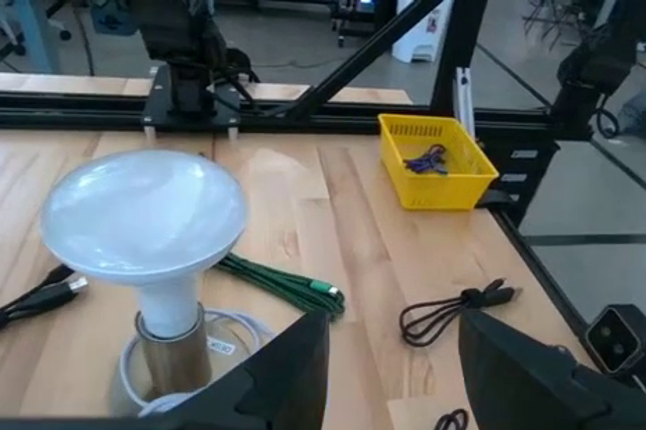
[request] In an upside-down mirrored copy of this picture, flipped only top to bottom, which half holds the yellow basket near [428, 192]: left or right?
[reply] Right
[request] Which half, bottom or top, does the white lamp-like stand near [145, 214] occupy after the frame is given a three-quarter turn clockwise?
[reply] Bottom
